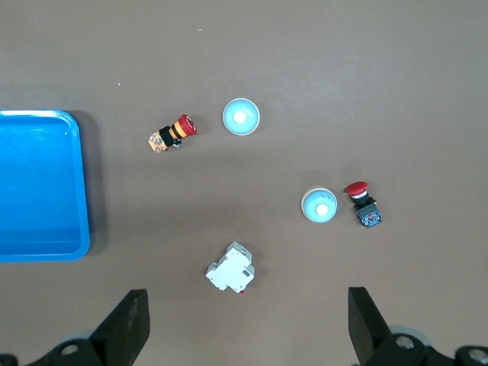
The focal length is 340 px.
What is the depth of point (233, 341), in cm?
66.0
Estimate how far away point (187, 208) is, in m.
0.617
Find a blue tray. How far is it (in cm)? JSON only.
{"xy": [37, 206], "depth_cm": 60.8}
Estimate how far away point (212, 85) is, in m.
0.585
